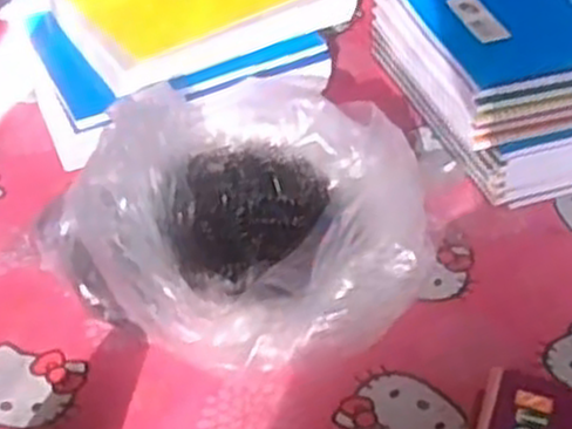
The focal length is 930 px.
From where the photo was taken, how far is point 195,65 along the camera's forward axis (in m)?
0.84

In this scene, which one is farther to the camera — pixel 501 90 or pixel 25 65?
pixel 25 65

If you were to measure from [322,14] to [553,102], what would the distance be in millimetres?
249

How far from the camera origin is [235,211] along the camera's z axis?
73.9 cm

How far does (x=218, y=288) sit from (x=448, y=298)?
0.600 feet

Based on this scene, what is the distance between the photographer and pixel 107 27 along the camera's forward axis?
0.85 metres

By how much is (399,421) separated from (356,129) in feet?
0.79

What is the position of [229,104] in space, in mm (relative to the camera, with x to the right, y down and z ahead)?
(-52, -101, 851)

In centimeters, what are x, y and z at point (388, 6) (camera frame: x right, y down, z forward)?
(9.5, -19.3, 86.9)

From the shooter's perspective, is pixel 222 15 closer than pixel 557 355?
No

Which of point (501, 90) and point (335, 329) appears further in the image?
point (501, 90)

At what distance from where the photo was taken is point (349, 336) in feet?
2.20

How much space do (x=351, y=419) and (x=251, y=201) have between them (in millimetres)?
193

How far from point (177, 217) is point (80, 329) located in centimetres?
11.5

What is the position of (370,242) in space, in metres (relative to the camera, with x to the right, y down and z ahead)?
(0.063, 0.020, 0.703)

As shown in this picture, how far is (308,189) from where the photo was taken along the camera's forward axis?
77.1cm

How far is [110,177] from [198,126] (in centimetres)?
13.1

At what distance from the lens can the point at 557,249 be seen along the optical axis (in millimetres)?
775

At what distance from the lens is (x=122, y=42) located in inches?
33.21

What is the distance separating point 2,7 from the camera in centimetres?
103.4

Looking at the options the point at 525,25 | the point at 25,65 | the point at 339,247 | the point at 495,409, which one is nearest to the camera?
the point at 495,409

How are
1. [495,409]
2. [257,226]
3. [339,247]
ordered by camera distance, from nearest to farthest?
[495,409] → [339,247] → [257,226]

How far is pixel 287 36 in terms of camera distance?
885 mm
